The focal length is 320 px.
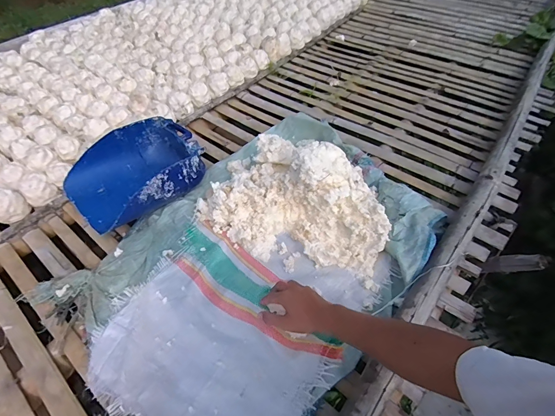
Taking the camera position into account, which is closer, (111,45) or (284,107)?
(284,107)

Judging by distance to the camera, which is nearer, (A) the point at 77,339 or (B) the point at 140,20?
(A) the point at 77,339

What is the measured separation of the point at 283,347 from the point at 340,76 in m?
1.072

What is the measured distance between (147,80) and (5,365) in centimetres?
97.6

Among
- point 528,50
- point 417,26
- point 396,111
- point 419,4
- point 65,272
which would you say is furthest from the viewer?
point 419,4

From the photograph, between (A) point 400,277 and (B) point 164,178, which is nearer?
(A) point 400,277

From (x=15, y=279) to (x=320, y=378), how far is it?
29.92 inches

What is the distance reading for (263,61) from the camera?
1.333m

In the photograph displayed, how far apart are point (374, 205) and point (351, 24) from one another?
48.53 inches

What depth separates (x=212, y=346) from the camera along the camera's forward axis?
659 mm

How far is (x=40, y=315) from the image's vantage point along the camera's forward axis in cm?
73.9

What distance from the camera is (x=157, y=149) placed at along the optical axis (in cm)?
102.6

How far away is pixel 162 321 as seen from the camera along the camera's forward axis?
27.46 inches

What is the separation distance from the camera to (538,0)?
1528mm

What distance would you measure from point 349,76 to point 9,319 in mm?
1296

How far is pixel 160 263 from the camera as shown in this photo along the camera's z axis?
790mm

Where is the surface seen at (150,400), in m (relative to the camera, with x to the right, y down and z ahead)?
(-0.220, 0.337, 0.579)

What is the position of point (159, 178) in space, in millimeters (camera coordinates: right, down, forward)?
(-284, -71, 804)

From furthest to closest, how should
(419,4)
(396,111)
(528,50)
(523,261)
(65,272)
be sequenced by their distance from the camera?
(419,4), (528,50), (396,111), (65,272), (523,261)

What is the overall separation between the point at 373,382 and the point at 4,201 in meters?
0.978

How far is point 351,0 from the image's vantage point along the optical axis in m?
1.655

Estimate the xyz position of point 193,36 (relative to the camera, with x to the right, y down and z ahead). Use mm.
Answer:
(-367, -755, 1446)

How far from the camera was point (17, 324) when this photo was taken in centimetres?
73.7
